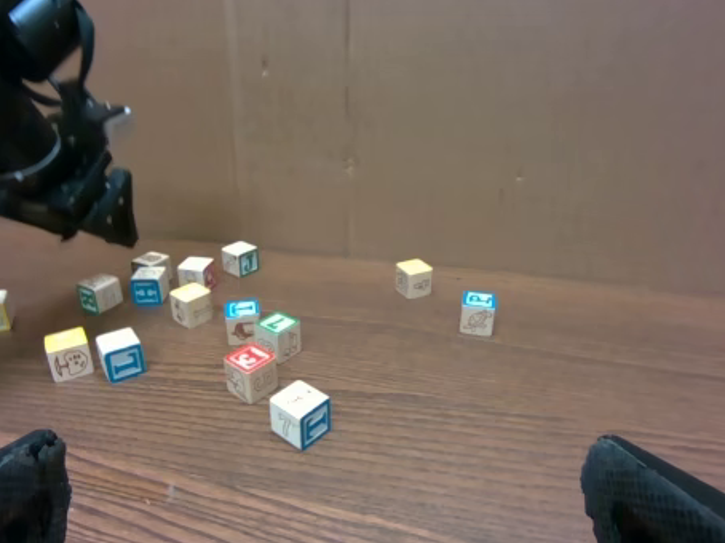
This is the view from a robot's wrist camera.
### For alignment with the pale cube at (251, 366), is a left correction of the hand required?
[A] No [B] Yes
[B] Yes

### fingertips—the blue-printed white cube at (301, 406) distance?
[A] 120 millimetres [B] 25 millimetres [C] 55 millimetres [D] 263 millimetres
[D] 263 millimetres

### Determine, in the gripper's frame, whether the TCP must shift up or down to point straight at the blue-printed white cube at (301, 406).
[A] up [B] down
[B] down

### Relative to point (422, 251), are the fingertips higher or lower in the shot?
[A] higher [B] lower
[B] lower

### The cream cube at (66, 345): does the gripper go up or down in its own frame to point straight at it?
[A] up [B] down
[B] down

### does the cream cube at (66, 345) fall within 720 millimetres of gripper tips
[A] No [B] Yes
[B] Yes

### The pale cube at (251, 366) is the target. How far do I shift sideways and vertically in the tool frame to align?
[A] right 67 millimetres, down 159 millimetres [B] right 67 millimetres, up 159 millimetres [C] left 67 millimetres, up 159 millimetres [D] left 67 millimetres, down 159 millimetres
[D] left 67 millimetres, down 159 millimetres

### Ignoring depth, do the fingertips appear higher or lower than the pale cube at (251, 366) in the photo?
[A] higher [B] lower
[B] lower

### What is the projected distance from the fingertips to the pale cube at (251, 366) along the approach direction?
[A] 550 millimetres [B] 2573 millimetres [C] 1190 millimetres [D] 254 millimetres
[D] 254 millimetres

